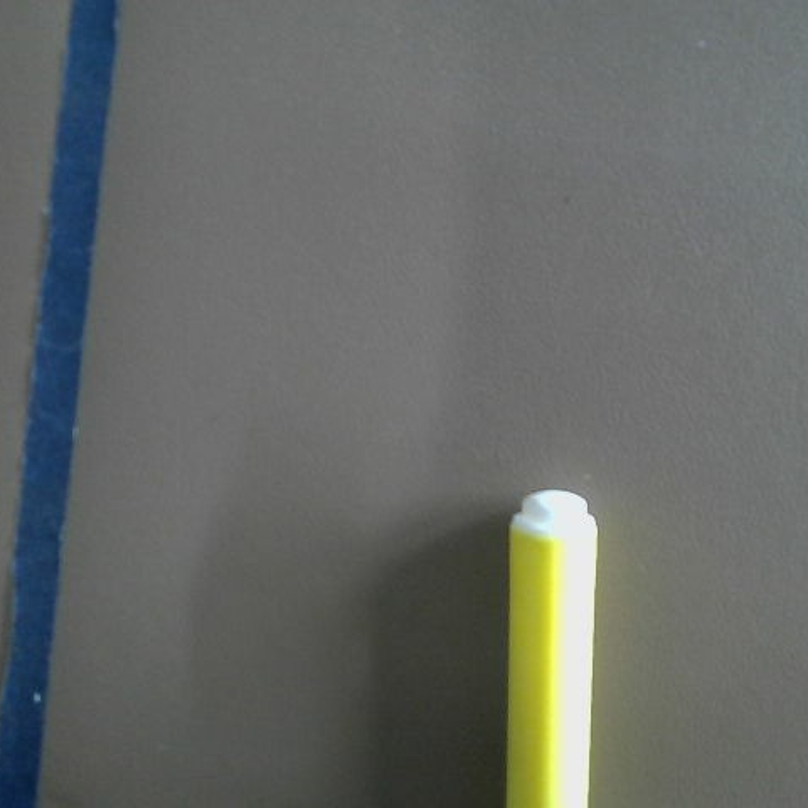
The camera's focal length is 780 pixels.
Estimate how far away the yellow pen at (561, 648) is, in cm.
15.0
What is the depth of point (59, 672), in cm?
16.1
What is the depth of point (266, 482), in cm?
15.6
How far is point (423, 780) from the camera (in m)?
0.16
